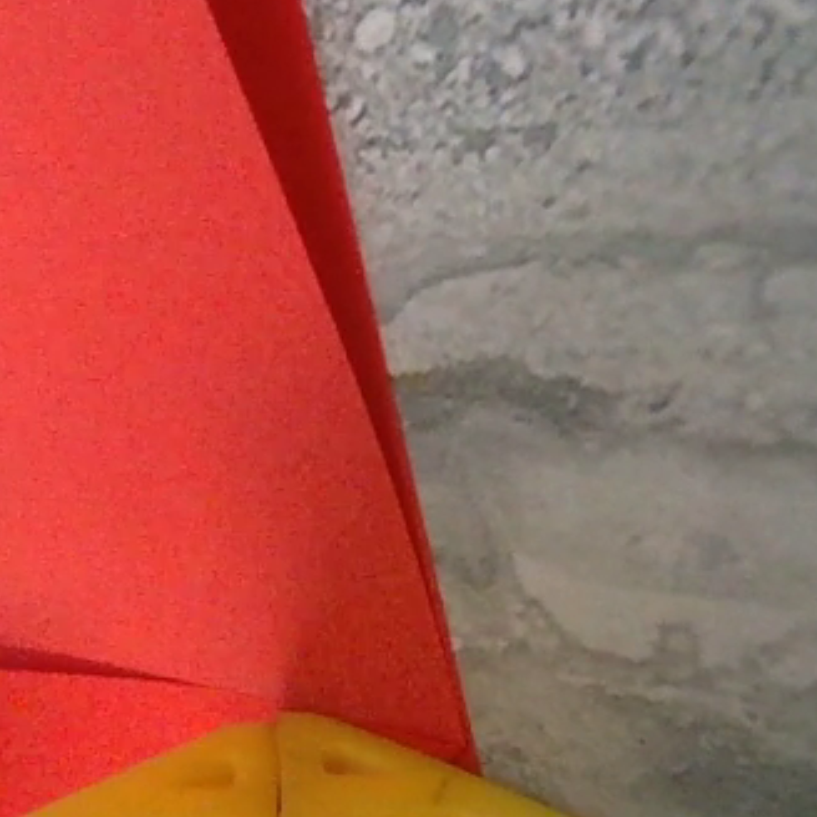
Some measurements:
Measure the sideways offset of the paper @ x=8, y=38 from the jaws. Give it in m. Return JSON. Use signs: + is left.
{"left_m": 0.027}
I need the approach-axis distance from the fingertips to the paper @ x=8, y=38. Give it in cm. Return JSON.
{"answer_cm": 3.2}
